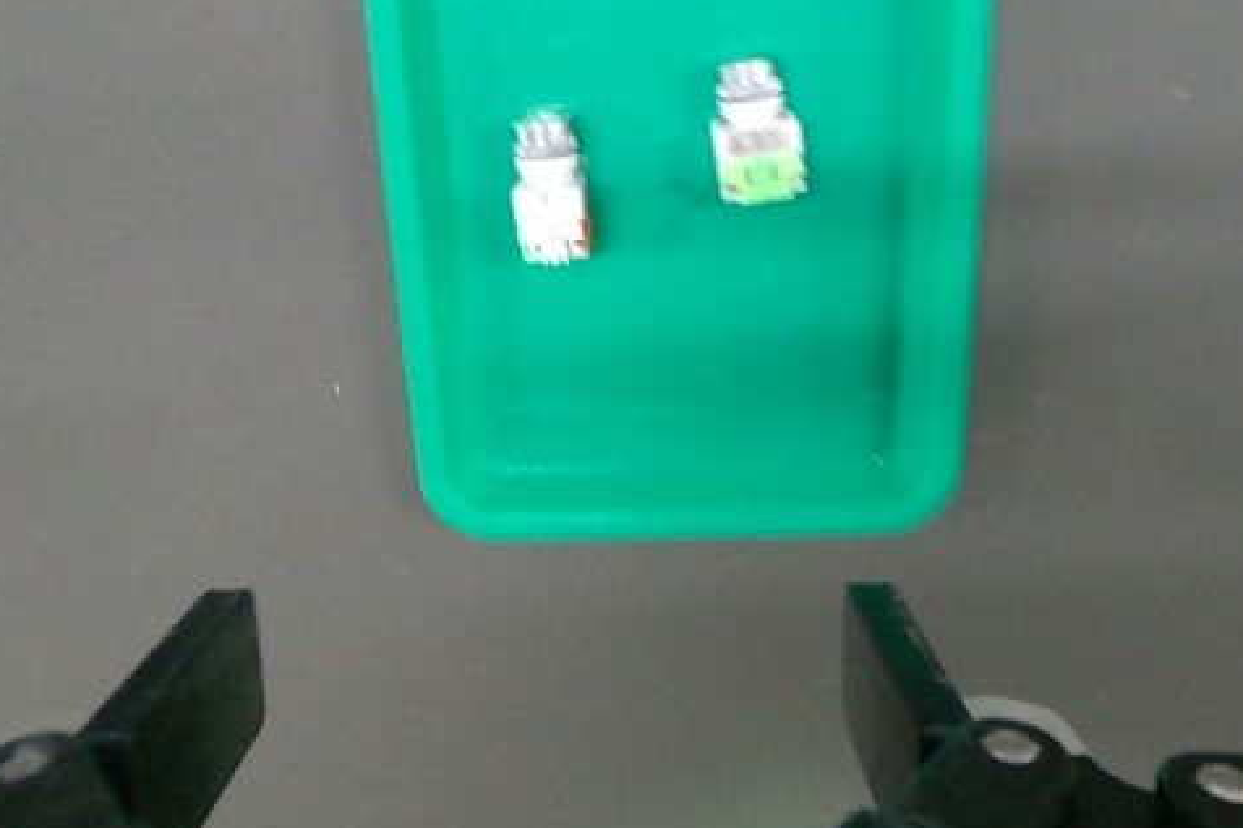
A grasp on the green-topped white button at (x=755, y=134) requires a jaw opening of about 38 millimetres.
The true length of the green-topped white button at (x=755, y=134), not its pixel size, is 61 millimetres.
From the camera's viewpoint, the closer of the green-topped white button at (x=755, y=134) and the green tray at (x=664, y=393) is the green-topped white button.
